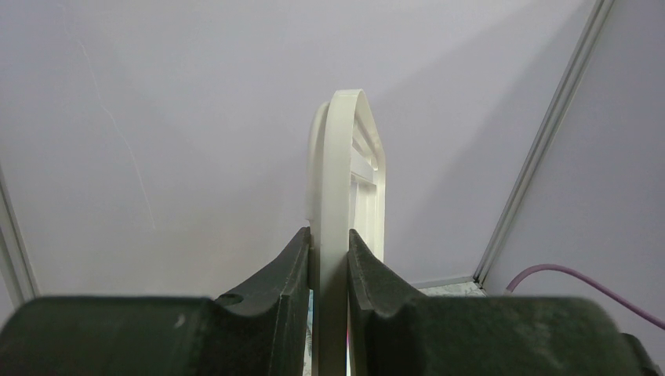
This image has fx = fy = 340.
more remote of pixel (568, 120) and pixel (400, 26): Pixel (568, 120).
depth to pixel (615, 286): 30 inches.
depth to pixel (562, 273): 35 inches.
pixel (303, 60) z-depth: 24 inches.
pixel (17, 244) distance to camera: 24 inches.
